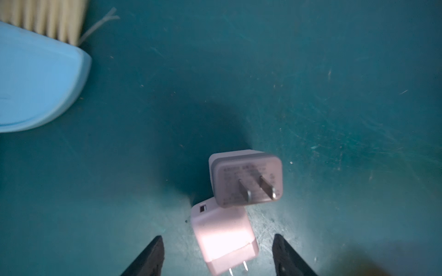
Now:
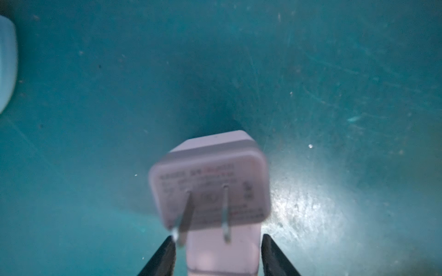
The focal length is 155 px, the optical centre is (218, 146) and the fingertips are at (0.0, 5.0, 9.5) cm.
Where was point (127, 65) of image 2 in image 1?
[176, 99]
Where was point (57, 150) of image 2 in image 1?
[97, 155]
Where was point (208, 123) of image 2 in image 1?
[228, 143]
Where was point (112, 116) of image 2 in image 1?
[157, 132]
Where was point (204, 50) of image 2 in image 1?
[230, 97]
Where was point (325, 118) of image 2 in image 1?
[299, 146]
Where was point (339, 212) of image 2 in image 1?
[307, 210]
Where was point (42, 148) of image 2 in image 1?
[81, 151]
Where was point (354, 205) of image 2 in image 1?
[316, 204]
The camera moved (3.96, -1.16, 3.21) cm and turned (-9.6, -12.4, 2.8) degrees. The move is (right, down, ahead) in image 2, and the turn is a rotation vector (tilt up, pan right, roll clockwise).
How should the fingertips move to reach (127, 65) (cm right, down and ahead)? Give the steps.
Same point in image 1: (176, 99)
Lens distortion: small
With the camera's turn undone = (176, 99) rotated by (9.6, 12.4, -2.8) degrees = (206, 73)
Disparity in x = 206 - 127 = 79 px
Pixels from centre = 206 - 218 = -12 px
Depth = (focal length * move right - pixels from centre * move ahead) / disparity = (155 * 3.96 - (-12) * 3.21) / 79 = (613.8 - (-38.52)) / 79 = 652.32 / 79 = 8.3 cm
Right of the camera ~ -4.9 cm
Down from the camera ~ -4.1 cm
Offset = (right, down, depth) - fingertips = (-4.9, -4.1, 8.3) - (0.0, 5.0, 9.5) = (-4.9, -9.1, -1.2) cm
If I closed now, would that point be between the fingertips? no
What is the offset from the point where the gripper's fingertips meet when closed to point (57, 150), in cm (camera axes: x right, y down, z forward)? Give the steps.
Same point in image 1: (97, 155)
Lens distortion: small
With the camera's turn undone = (97, 155) rotated by (9.6, 12.4, -2.8) degrees = (144, 134)
Disparity in x = 144 - 57 = 87 px
Pixels from centre = 144 - 218 = -74 px
Depth = (focal length * move right - pixels from centre * move ahead) / disparity = (155 * 3.96 - (-74) * 3.21) / 87 = (613.8 - (-237.54)) / 87 = 851.34 / 87 = 9.8 cm
Right of the camera = (x - centre x) * depth / focal length = (57 - 218) * 9.8 / 155 = -10.2 cm
Down from the camera = (y - centre y) * depth / focal length = (150 - 146) * 9.8 / 155 = 0.3 cm
Offset = (right, down, depth) - fingertips = (-10.2, 0.3, 9.8) - (0.0, 5.0, 9.5) = (-10.2, -4.7, 0.3) cm
If I closed now, would that point be between the fingertips? no
